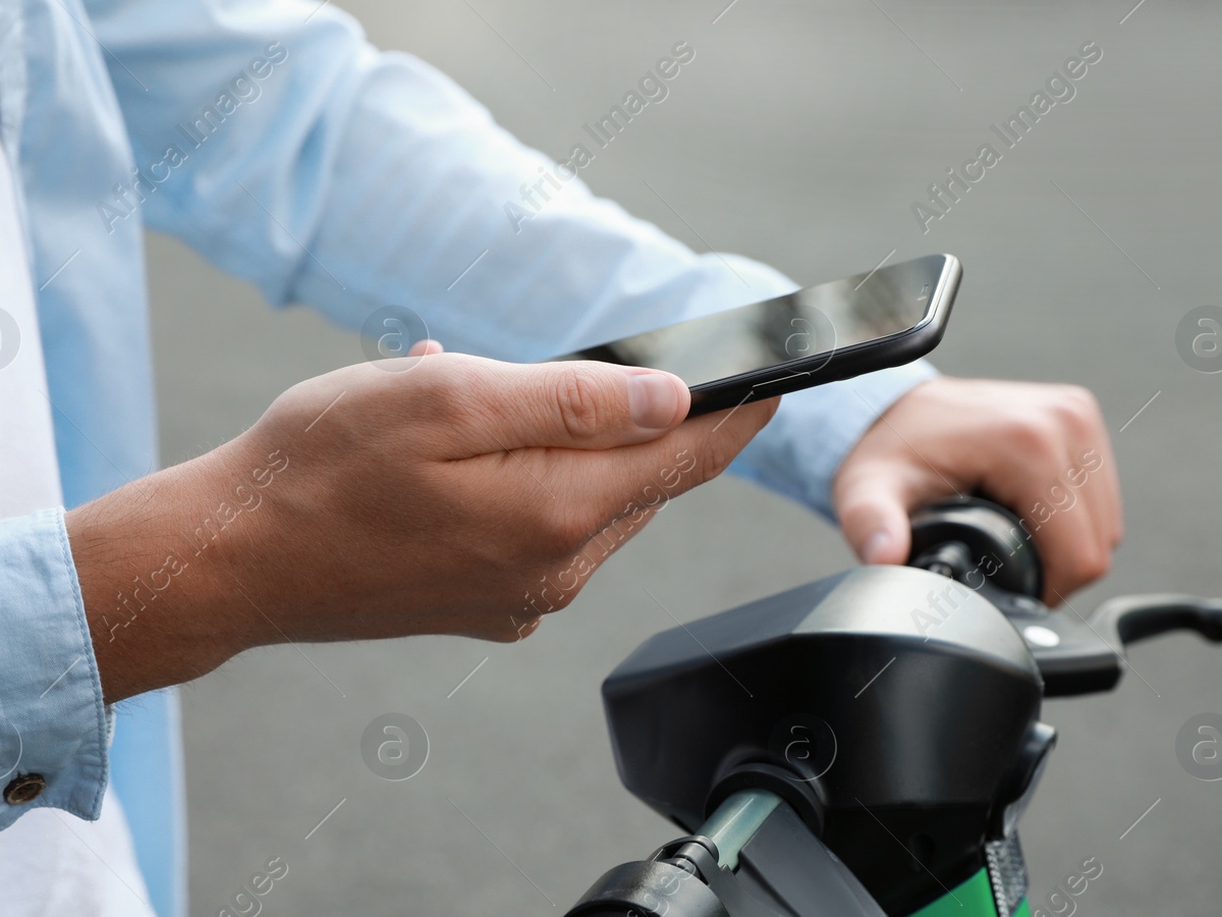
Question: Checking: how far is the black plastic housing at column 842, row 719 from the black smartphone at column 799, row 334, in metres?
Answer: About 0.107 m

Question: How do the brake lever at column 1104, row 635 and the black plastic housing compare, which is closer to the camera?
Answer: The black plastic housing

